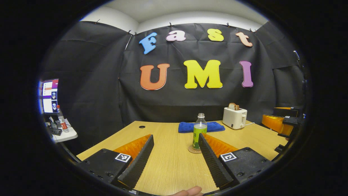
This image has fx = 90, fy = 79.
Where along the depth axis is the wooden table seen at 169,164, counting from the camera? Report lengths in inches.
About 9.8 inches.
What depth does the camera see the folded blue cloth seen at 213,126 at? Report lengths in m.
Somewhere near 0.559 meters.
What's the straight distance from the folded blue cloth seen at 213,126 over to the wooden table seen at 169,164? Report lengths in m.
Somewhere around 0.433 meters.
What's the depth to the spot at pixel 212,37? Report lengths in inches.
Its depth is about 27.0 inches.
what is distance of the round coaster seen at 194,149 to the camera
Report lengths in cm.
The round coaster seen at 194,149 sits about 33.7 centimeters away.
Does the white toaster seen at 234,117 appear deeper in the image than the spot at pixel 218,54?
Nope
